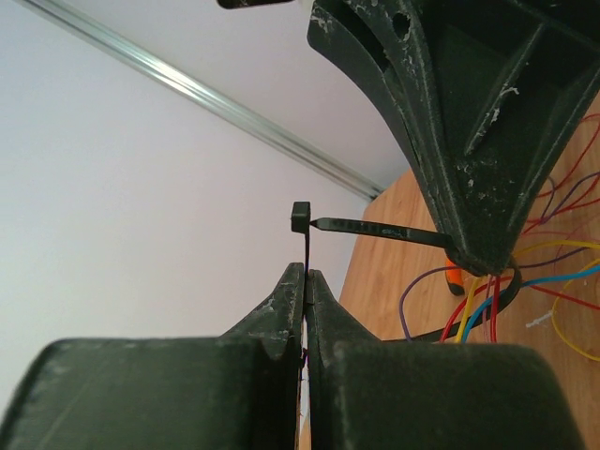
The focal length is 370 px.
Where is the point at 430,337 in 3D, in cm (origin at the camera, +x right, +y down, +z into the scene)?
(13.0, 11.3, 38.0)

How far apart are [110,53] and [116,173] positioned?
29.6cm

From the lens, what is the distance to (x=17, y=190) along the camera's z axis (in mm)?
579

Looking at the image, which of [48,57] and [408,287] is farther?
[48,57]

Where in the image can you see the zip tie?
(307,246)

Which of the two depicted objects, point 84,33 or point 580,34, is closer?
point 580,34

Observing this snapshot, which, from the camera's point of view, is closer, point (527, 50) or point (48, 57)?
point (527, 50)

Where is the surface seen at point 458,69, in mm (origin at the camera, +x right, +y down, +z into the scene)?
(50, -52, 119)

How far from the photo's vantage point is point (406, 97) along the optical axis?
12.1 cm

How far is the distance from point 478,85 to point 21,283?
0.636m

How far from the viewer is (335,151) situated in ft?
2.680

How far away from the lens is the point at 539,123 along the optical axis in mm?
116

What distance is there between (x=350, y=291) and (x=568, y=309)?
0.417 metres

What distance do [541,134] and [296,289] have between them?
9.2 centimetres

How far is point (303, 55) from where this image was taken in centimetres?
66.2

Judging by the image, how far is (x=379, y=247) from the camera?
24.88 inches

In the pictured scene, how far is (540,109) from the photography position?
11.8cm

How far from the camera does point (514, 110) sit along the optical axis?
0.116m
